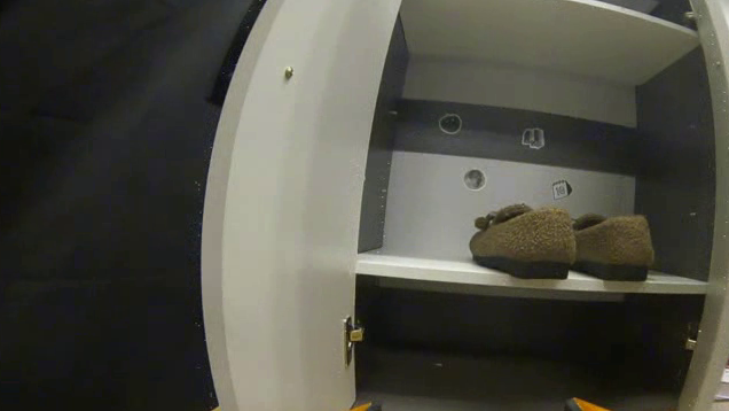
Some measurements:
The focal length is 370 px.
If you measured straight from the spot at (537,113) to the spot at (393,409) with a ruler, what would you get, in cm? 60.5 cm
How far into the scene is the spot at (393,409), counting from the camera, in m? 0.371 m
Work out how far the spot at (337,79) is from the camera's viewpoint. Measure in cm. 29.6 cm
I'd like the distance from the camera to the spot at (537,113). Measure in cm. 61.0 cm
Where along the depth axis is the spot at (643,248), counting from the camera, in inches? 11.8 in
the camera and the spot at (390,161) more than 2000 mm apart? No
